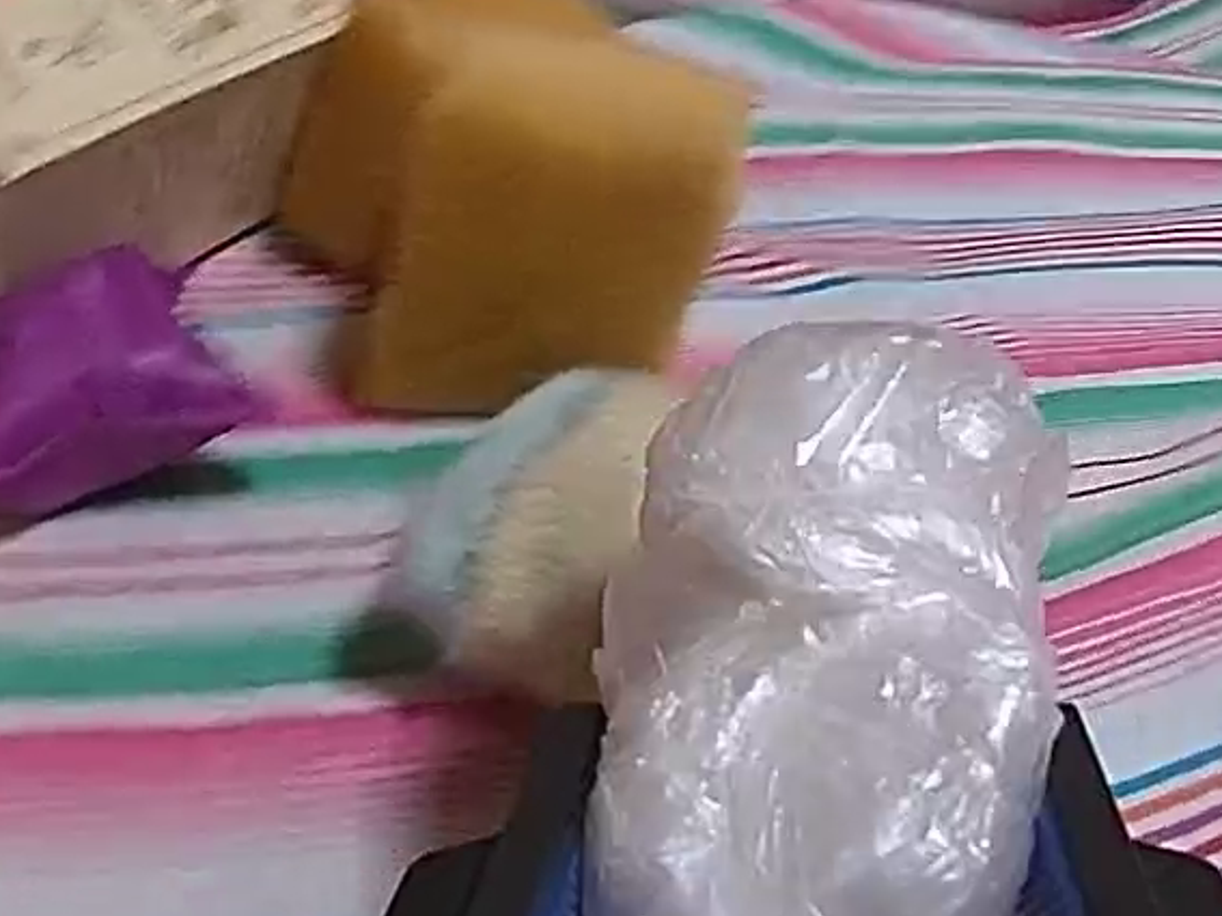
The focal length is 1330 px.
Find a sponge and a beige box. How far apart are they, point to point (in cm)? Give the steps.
Sponge: pixel (570, 179), depth: about 21.2 cm
Beige box: pixel (113, 91), depth: about 21.7 cm
Offset in the image plane: about 9.2 cm
Depth offset = 21.7 - 21.2 = 0.5 cm
Straight-line distance = sqrt(offset in the image plane^2 + depth offset^2) = sqrt(9.2^2 + 0.5^2) = 9.2 cm
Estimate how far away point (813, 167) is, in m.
0.353
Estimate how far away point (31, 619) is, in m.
0.174
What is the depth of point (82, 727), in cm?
16.0
